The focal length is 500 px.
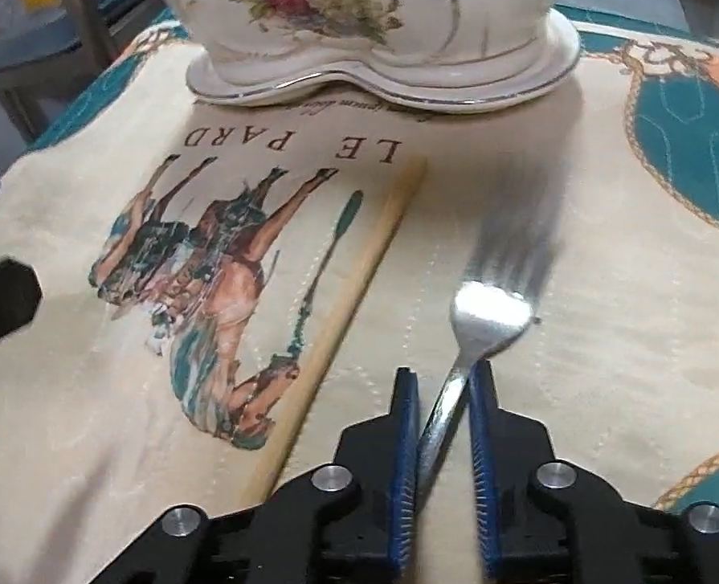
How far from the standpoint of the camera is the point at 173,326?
0.162 metres

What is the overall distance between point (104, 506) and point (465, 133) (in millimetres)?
187

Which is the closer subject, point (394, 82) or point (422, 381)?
point (422, 381)

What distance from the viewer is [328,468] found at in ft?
0.275

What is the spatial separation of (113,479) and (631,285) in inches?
6.74

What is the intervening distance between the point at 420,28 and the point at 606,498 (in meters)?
0.144

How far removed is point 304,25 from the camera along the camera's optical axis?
172 millimetres

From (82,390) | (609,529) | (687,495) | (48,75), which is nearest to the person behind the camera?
(609,529)

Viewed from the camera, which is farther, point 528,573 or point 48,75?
point 48,75

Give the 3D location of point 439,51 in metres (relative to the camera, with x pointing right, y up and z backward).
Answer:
(0.025, 0.082, -0.153)

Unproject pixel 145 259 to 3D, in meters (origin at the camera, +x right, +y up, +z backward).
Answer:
(-0.086, 0.011, -0.184)

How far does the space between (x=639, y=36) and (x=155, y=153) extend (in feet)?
0.828

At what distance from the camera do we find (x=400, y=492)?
81 millimetres

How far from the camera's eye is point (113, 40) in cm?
49.7

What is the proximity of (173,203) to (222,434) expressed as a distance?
107 mm

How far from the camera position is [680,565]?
5.6 centimetres

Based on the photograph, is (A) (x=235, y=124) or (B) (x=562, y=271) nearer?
(B) (x=562, y=271)

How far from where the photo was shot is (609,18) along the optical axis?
21.1 cm

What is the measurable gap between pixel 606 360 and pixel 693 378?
1.03 inches

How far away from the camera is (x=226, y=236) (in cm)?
18.0

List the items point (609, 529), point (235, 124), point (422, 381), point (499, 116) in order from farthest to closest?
point (235, 124) → point (499, 116) → point (422, 381) → point (609, 529)

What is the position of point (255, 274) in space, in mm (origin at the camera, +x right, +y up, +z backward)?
(-36, 6, -167)

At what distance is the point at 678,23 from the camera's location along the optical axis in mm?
1050
